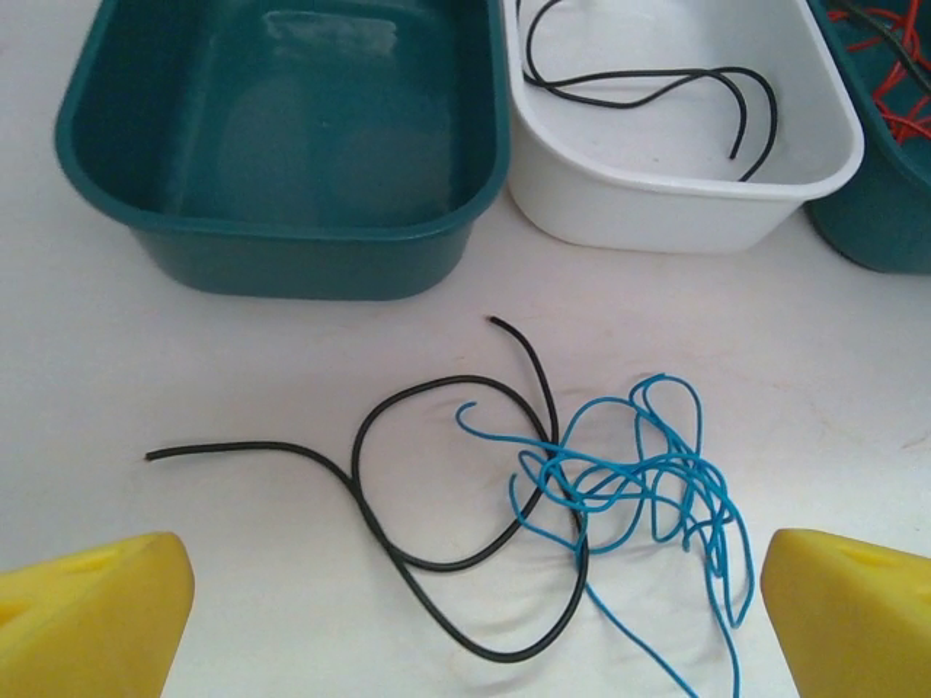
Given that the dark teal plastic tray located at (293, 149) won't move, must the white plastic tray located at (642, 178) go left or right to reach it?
left
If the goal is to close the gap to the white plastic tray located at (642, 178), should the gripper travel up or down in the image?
up
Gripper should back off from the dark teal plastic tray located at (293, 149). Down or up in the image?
down
